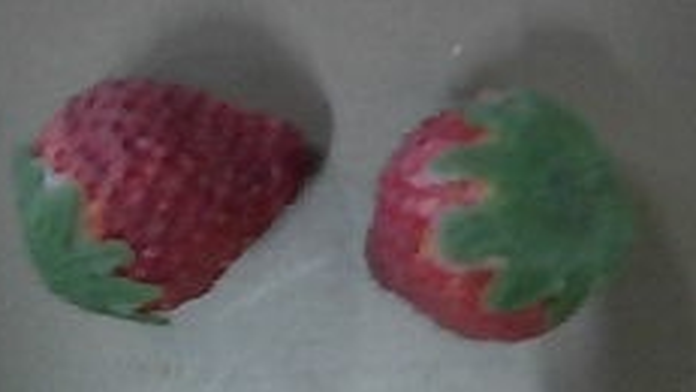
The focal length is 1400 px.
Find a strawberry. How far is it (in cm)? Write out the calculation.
Position in the image: (501, 221)
Endpoints: (415, 305), (582, 124)
Size in the image = sqrt((582 - 415)**2 + (305 - 124)**2) = 246 px
Real size ~ 3.0 cm
Distance = focal length * real size / size in the image = 1400 * 3.0 / 246 = 17.1 cm
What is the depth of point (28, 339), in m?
0.219
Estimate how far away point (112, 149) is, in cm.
17.7
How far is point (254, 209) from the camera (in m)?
0.187
